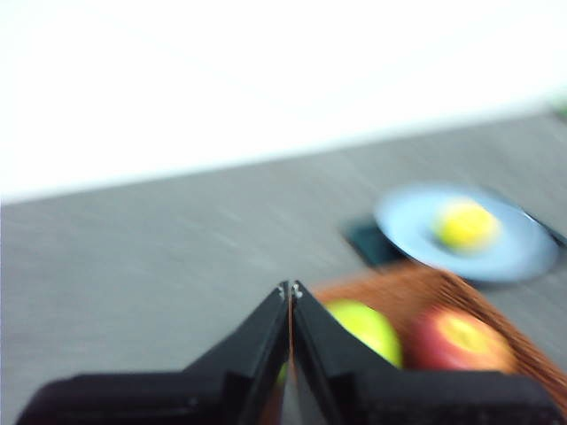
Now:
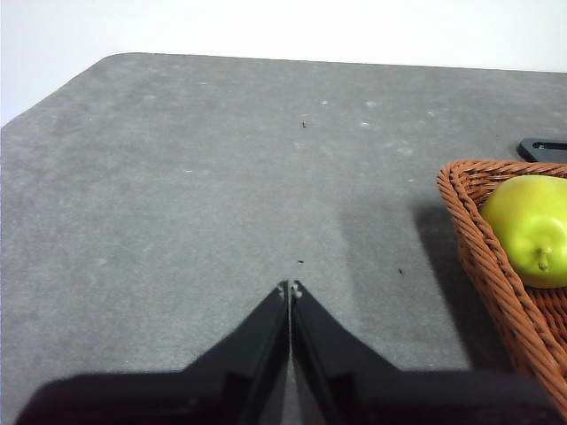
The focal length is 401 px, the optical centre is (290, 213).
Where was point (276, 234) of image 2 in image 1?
hidden
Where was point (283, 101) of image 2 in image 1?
[150, 230]
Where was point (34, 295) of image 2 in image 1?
out of view
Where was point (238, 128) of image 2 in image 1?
[111, 278]
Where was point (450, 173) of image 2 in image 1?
hidden
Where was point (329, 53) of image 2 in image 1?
[184, 162]
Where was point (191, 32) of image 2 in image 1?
[45, 174]
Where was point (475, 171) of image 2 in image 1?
hidden
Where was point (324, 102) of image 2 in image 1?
[187, 221]
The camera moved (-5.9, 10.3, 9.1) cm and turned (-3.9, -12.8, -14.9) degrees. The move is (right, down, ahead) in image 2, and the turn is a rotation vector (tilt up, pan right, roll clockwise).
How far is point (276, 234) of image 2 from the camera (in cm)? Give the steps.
Same point in image 1: hidden, so can't triangulate
Depth by eye ≈ 32.4 cm
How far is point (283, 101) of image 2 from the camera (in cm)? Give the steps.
Same point in image 1: (150, 230)
Lens distortion: small
With the camera's turn undone = (150, 230) rotated by (3.9, 12.8, 14.9) degrees = (247, 179)
Parallax in y = 179 - 101 = 78 px
Pixels from centre = 179 - 213 = -34 px
Depth = (focal length × move down - pixels from centre × move ahead) / parallax = (401 × 10.3 - (-34) × 9.1) / 78 = (4130.3 - (-309.4)) / 78 = 4439.7 / 78 = 56.9 cm
